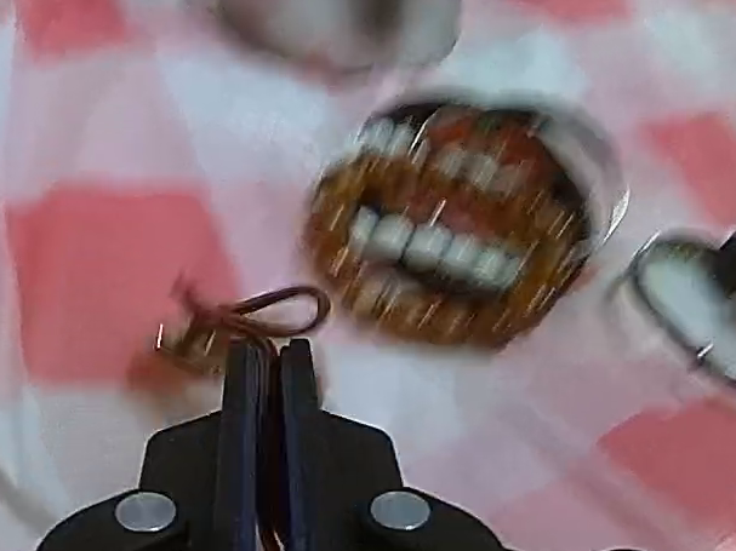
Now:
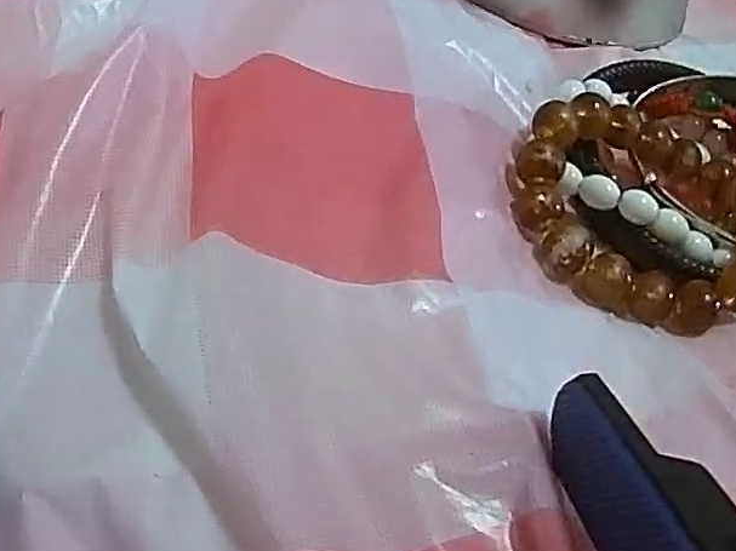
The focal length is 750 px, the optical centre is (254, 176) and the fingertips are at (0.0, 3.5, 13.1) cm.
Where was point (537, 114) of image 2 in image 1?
[324, 175]
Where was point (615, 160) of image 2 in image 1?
[404, 197]
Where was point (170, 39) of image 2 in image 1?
out of view
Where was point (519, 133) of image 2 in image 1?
[310, 191]
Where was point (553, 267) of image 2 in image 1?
[358, 317]
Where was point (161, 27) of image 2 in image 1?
out of view
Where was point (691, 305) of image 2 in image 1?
[488, 327]
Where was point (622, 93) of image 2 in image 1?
[404, 126]
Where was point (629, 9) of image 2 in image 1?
[405, 30]
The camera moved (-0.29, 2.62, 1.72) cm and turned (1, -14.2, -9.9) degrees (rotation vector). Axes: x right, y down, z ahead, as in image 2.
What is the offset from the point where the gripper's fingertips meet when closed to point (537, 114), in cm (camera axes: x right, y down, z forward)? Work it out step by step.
Match in image 1: (324, 175)
Lens distortion: noticeable, but triangulation still works here
With the camera's turn undone = (324, 175) rotated by (-1, 14.2, 9.9) degrees = (517, 218)
Shift in y = 218 - 114 = 104 px
Pixels from centre = 218 - 176 = 42 px
Depth = (focal length × move down - pixels from centre × move ahead) / shift = (750 × 2.62 - 42 × 1.72) / 104 = (1965 - 72.24) / 104 = 1892.76 / 104 = 18.2 cm
Right of the camera ≈ 7.3 cm
Down from the camera ≈ -1.6 cm
Offset = (right, down, depth) - fingertips = (7.3, -1.6, 18.2) - (0.0, 3.5, 13.1) = (7.3, -5.1, 5.1) cm
If I closed now, would that point be between the fingertips? no
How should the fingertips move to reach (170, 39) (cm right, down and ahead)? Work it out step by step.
Match in image 1: out of view, so can't triangulate
Depth by eye ≈ 16.5 cm
Right of the camera = (x - centre x) × depth / focal length = (170 - 254) × 16.5 / 750 = -1.8 cm
Down from the camera = (y - centre y) × depth / focal length = (39 - 176) × 16.5 / 750 = -3.0 cm
Offset = (right, down, depth) - fingertips = (-1.8, -3.0, 16.5) - (0.0, 3.5, 13.1) = (-1.8, -6.5, 3.4) cm
If I closed now, would that point be between the fingertips? no
